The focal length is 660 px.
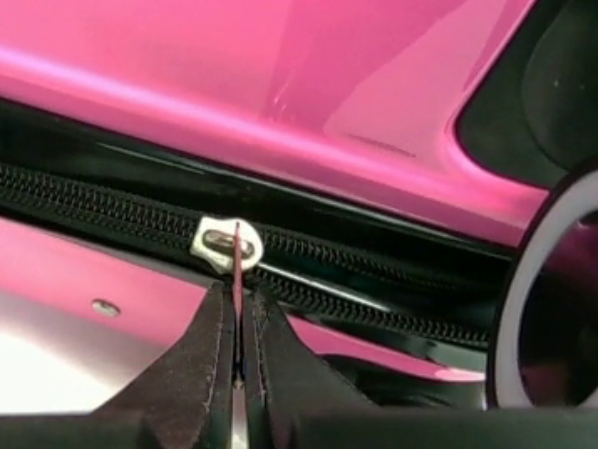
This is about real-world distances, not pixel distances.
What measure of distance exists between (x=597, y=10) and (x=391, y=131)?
41 millimetres

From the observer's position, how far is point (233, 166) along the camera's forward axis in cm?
14.3

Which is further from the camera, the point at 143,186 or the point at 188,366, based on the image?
the point at 143,186

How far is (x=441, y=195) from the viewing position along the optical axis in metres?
0.140

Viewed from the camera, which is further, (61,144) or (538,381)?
(61,144)

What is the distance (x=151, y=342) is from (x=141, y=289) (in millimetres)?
61

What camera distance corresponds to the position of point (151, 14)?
0.396ft

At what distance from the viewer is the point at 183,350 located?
103 millimetres

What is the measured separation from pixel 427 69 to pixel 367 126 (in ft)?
0.058

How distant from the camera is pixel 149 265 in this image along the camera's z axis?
0.158m

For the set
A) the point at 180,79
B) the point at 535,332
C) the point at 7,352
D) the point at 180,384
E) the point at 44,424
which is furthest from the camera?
the point at 7,352

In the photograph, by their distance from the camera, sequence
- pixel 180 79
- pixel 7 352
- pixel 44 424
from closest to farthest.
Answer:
pixel 44 424 < pixel 180 79 < pixel 7 352

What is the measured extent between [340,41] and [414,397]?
111 millimetres

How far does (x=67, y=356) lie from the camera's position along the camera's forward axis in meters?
0.245

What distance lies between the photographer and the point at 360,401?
0.287 ft

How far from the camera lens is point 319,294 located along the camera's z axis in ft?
0.491

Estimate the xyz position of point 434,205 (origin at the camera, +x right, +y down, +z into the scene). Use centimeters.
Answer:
(2.8, -0.4, 14.2)

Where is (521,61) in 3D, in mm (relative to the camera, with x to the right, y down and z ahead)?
(38, -28, 114)

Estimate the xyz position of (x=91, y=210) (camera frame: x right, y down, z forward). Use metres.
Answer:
(-0.048, -0.003, 0.149)

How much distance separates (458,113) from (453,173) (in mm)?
16

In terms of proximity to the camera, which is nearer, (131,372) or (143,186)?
(143,186)

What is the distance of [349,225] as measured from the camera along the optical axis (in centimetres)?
14.5

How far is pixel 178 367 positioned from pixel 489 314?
81 millimetres
